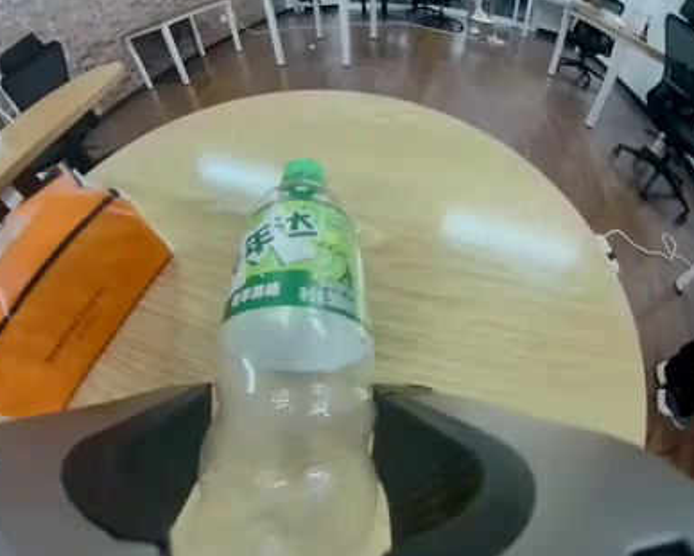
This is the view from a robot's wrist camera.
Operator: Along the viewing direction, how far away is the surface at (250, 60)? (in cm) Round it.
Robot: 235 cm.
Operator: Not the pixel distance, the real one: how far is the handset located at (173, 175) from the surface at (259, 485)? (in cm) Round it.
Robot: I can't spot any handset.
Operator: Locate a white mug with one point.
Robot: I can't answer that: there isn't a white mug in the photo.
